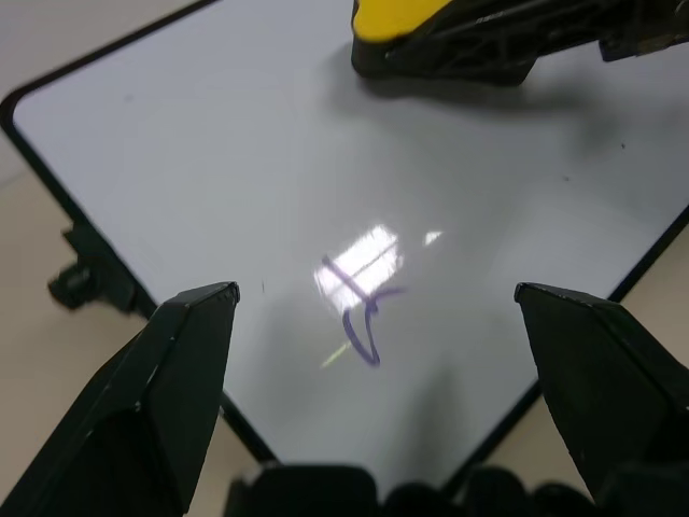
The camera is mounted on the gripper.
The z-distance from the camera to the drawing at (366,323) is 13.8 centimetres.
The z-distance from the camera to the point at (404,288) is 14.4 centimetres.
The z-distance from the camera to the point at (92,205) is 14.2 centimetres.
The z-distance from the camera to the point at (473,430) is 13.0 centimetres.
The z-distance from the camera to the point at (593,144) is 16.7 centimetres.
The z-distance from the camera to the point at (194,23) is 17.7 centimetres.
